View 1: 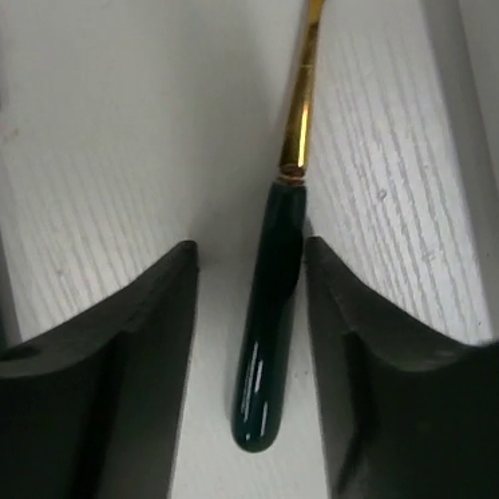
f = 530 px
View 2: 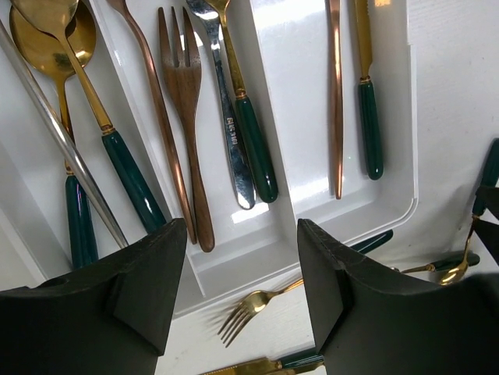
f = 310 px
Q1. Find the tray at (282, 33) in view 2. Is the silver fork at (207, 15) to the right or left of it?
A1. Left

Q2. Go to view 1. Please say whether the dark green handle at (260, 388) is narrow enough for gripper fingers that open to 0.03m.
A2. Yes

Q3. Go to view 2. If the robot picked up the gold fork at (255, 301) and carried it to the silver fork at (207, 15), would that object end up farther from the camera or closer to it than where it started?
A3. Closer

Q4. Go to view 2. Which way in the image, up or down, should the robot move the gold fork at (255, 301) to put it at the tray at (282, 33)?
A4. Up

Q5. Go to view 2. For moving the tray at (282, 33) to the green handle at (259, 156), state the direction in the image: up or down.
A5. Down

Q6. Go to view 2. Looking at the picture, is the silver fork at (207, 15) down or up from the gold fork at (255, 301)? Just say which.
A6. Up

